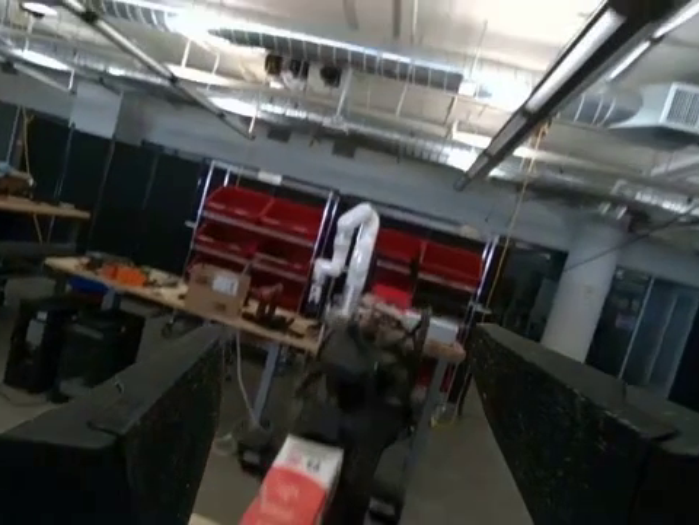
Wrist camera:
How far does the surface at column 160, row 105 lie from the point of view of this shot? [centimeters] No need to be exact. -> 481 centimeters
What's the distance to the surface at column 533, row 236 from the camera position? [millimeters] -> 4904 millimeters
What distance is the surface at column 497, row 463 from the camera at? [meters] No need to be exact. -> 3.77 meters
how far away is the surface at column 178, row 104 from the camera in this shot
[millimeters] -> 4814 millimeters
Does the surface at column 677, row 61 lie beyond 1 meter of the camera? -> yep
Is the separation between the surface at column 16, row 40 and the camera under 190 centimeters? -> nope
